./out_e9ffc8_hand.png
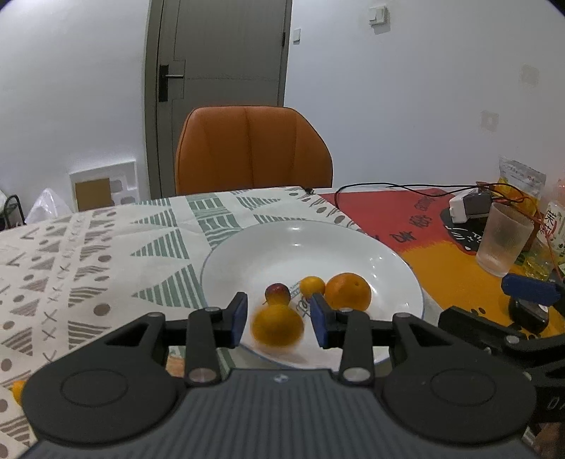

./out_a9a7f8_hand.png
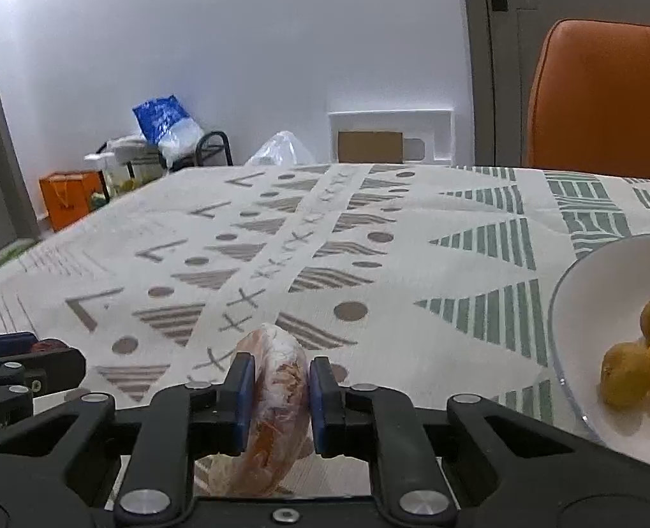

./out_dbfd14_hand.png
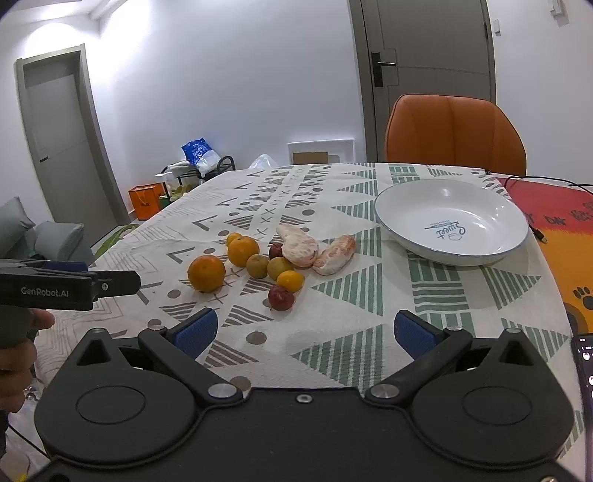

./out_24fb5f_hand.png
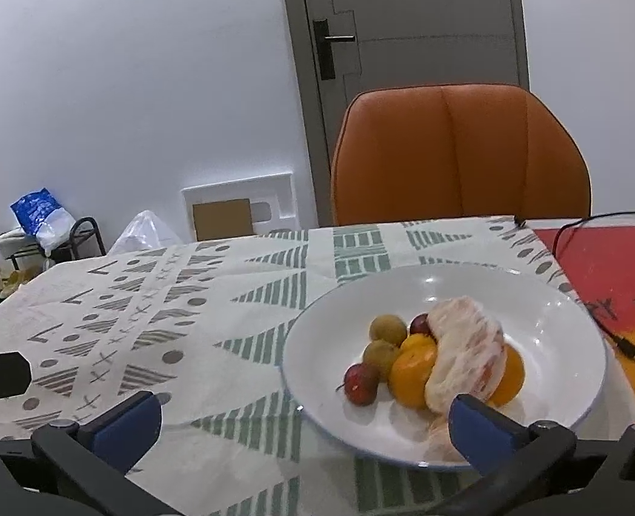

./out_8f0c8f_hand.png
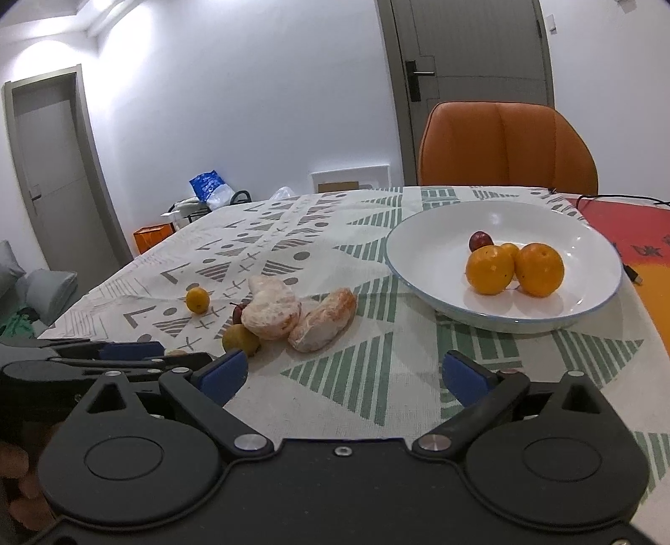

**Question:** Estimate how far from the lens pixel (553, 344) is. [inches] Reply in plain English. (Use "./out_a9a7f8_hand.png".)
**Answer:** Depth: 6.6 in.

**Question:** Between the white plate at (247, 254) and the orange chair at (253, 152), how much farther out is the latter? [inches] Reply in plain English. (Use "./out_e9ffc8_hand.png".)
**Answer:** Roughly 18.4 in.

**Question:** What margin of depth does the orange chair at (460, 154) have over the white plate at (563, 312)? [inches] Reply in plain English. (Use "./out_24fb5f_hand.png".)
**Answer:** Around 20.0 in, I think.

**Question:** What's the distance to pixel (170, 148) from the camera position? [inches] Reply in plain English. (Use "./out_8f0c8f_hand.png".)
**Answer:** 77.1 in.

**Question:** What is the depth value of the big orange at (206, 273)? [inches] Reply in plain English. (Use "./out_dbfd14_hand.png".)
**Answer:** The big orange at (206, 273) sits about 11.3 in away.

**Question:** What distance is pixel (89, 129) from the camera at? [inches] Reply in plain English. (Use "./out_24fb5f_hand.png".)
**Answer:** It's about 67.5 in away.

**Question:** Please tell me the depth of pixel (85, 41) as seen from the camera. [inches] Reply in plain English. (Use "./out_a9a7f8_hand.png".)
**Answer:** Roughly 75.1 in.

